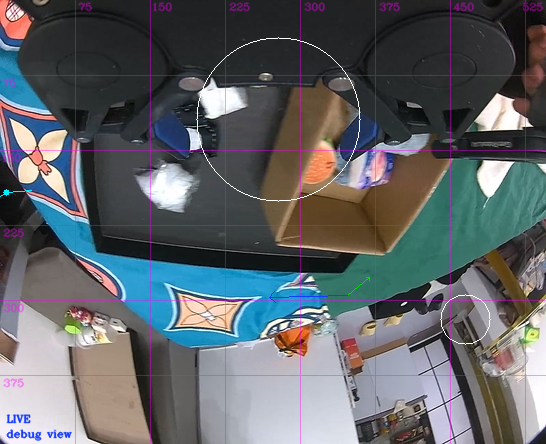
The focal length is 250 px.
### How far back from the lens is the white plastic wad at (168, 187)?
Roughly 0.266 meters.

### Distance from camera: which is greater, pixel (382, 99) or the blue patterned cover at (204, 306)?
The blue patterned cover at (204, 306).

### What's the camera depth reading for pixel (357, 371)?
Roughly 1.758 meters.

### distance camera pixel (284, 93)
Roughly 0.248 meters.

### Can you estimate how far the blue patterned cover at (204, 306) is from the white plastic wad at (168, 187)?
Roughly 0.315 meters.

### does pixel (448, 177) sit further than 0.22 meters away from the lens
Yes.

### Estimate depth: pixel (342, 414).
Roughly 1.062 meters.

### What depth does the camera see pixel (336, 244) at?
Roughly 0.276 meters.

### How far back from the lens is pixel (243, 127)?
Roughly 0.269 meters.

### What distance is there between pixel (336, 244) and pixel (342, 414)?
Roughly 1.367 meters.

